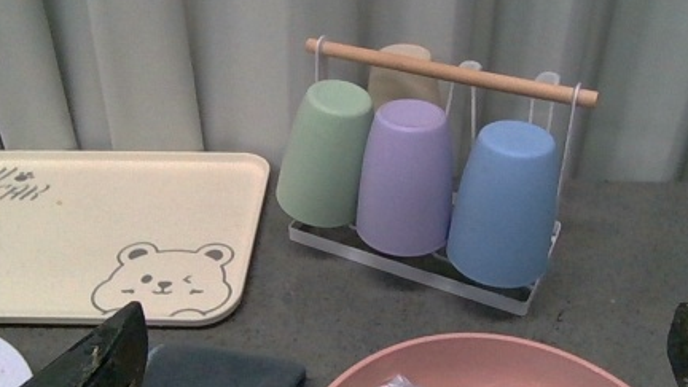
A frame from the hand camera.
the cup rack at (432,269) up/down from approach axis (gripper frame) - 26.9cm down
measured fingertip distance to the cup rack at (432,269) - 44.9cm
